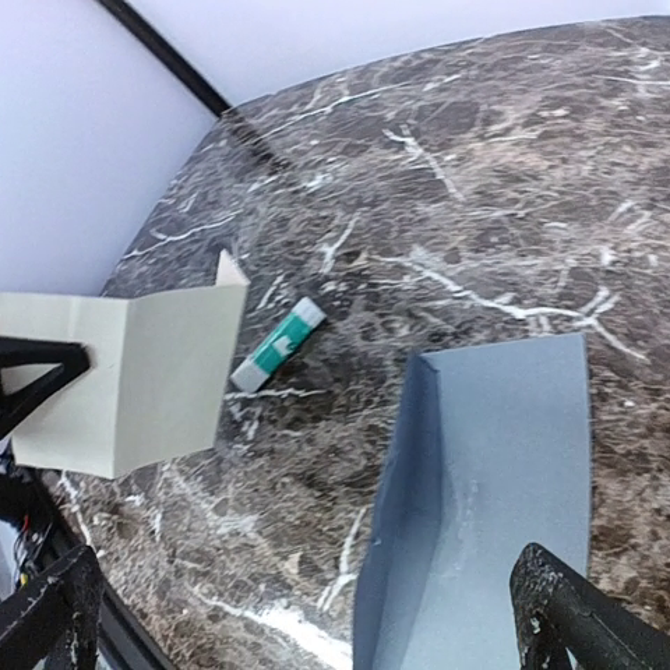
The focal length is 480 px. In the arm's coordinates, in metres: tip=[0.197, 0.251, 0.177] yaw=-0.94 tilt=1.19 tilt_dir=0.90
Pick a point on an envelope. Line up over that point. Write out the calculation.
Envelope: at (145, 405)
Spot straight below the gripper: (493, 607)
Offset right in the image: about -0.158 m
Offset up in the image: about 0.121 m
Image right, in the arm's axes = (cos(yaw), sin(yaw)) = (cos(-0.94), sin(-0.94)) = (0.590, -0.808)
Image up, in the arm's axes = (-sin(yaw), cos(yaw)) = (0.808, 0.590)
Move = offset right * image right + offset up * image up = -0.158 * (0.590, -0.808) + 0.121 * (0.808, 0.590) = (0.005, 0.199) m
New position = tip + move = (0.197, 0.251) + (0.005, 0.199) = (0.202, 0.450) m
Length of the move = sqrt(0.005^2 + 0.199^2) = 0.199 m
Already lined up (within 0.02 m)? 0.199 >= 0.02, so no
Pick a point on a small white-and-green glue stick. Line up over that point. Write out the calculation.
Small white-and-green glue stick: at (307, 314)
Spot straight below the gripper: (493, 607)
Offset right in the image: about -0.099 m
Offset up in the image: about 0.227 m
Image right, in the arm's axes = (cos(yaw), sin(yaw)) = (cos(-0.94), sin(-0.94)) = (0.590, -0.808)
Image up, in the arm's axes = (-sin(yaw), cos(yaw)) = (0.808, 0.590)
Move = offset right * image right + offset up * image up = -0.099 * (0.590, -0.808) + 0.227 * (0.808, 0.590) = (0.125, 0.214) m
New position = tip + move = (0.197, 0.251) + (0.125, 0.214) = (0.322, 0.465) m
Length of the move = sqrt(0.125^2 + 0.214^2) = 0.248 m
Already lined up (within 0.02 m)? 0.248 >= 0.02, so no
